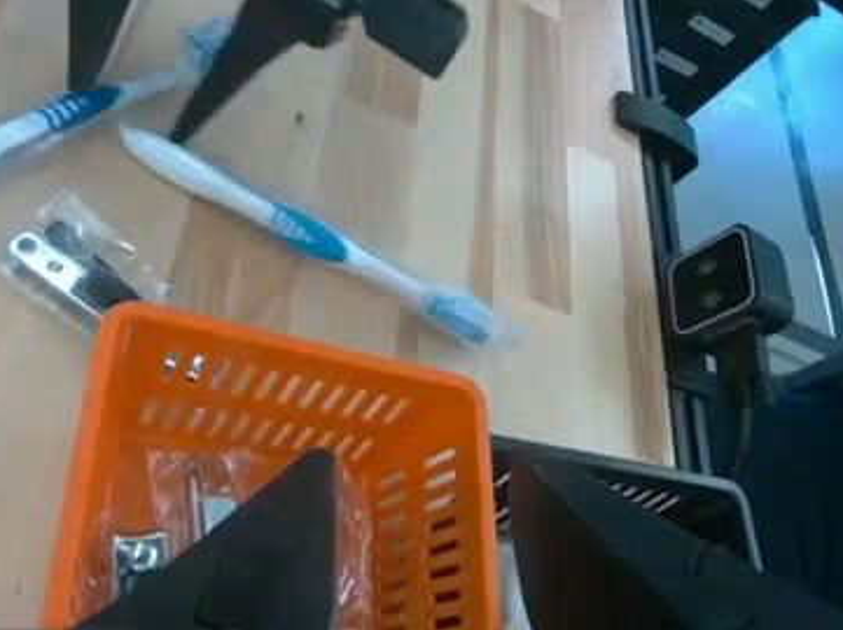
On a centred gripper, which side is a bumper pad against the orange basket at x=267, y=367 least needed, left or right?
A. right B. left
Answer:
A. right
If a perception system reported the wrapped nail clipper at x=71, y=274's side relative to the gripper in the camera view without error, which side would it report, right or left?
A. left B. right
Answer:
A. left
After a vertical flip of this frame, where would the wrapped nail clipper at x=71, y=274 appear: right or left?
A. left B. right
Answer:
A. left
